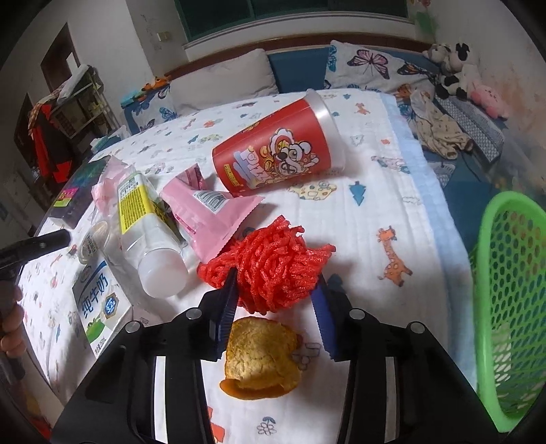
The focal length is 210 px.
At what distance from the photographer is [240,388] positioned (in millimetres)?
87

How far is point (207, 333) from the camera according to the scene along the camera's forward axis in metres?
0.07

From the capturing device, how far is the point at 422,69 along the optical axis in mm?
671

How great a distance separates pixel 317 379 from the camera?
0.10 m

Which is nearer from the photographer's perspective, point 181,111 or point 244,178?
point 244,178

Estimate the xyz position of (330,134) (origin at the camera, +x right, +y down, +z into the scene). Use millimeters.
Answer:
(46, -72, 163)

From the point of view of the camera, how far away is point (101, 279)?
0.14m

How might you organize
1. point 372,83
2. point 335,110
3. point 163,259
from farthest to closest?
point 372,83, point 335,110, point 163,259

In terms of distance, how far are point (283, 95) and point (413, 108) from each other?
69.2 centimetres

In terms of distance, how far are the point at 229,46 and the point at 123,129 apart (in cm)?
115.2

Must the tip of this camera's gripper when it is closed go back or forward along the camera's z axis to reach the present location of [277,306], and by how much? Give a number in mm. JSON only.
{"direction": "back", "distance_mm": 19}

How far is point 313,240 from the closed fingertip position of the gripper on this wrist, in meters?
0.06

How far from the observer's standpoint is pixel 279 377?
93mm

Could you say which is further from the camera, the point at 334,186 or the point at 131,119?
the point at 131,119

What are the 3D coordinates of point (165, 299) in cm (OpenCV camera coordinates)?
(-9.8, 7.1, 16.1)

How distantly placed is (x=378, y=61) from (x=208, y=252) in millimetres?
1113

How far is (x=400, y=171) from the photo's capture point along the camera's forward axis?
0.20 metres

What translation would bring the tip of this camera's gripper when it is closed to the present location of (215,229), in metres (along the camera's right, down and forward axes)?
(-0.051, -0.029, 0.043)

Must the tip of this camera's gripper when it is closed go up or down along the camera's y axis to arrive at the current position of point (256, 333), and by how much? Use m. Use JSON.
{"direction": "down", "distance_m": 0.031}

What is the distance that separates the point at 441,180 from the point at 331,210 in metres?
0.61

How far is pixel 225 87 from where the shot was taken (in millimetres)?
910

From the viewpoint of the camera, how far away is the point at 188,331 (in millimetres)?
65

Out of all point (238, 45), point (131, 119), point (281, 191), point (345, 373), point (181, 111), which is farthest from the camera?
point (238, 45)

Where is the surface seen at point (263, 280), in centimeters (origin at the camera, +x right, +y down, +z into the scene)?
(-0.6, 3.3, 11.0)

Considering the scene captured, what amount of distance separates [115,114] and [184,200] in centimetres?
205.7

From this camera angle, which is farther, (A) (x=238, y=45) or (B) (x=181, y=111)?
(A) (x=238, y=45)

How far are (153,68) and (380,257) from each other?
5.895 ft
